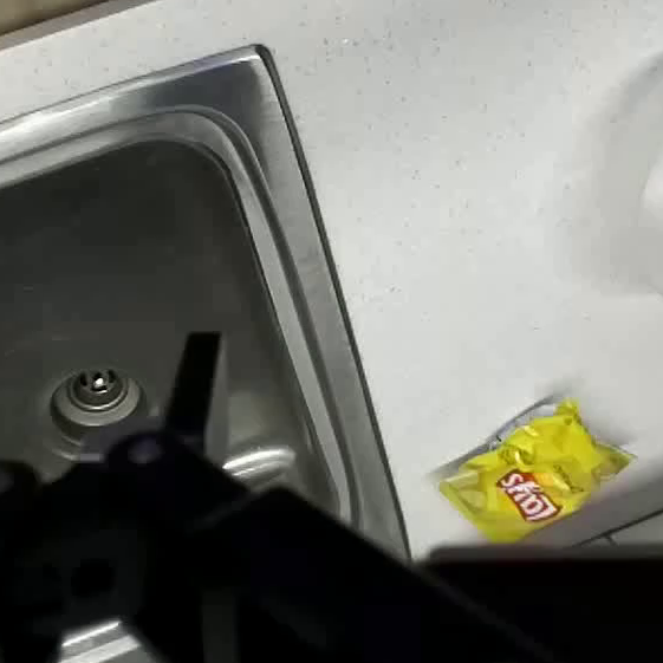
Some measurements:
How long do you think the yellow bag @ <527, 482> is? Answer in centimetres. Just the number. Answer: 13.0
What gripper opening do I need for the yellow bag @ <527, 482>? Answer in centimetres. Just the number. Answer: 8.8
